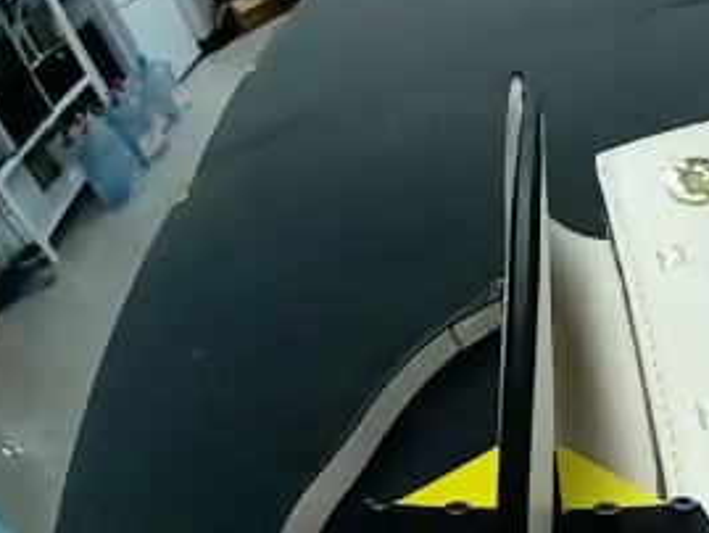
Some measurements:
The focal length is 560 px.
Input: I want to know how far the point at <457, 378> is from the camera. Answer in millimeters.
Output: 220 millimeters
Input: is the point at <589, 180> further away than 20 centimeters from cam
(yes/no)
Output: yes
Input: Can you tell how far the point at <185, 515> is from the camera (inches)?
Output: 9.4 inches
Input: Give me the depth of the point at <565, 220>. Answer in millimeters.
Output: 250 millimeters
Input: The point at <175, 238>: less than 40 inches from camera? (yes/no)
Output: yes
